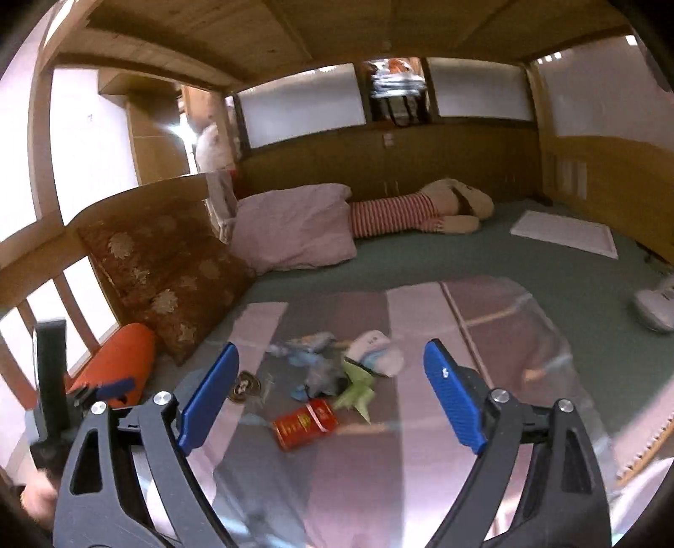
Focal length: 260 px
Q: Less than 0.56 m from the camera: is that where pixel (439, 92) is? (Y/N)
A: N
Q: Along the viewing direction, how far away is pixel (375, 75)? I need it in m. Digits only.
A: 1.267
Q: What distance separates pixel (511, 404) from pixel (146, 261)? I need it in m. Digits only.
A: 0.743
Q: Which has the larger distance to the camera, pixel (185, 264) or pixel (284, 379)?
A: pixel (185, 264)
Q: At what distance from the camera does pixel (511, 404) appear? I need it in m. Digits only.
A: 0.064
